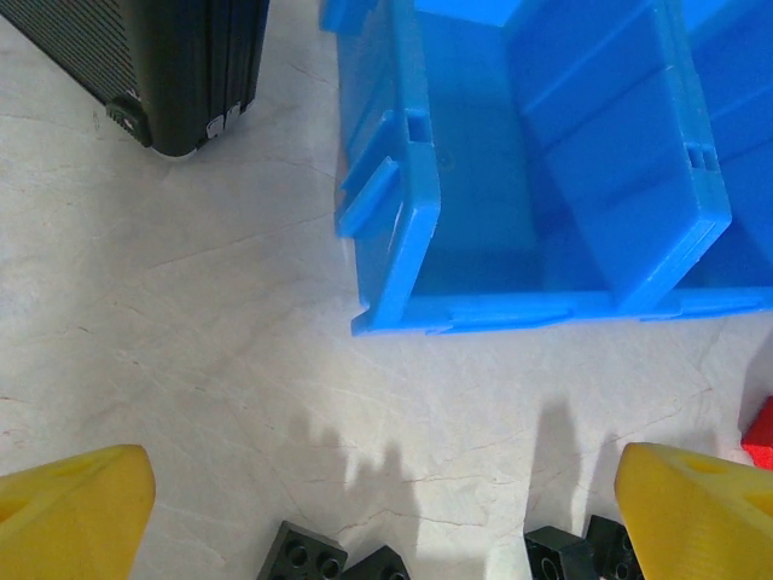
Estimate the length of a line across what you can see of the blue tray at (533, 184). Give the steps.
Physical span ~ 17.3 cm
Edge pixels: (349, 169), (712, 144)
Span in pixels = sqrt((712 - 349)**2 + (169 - 144)**2) = 364 px
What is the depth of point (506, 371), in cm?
29.1
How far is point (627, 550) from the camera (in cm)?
27.2
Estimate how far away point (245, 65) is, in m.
0.212
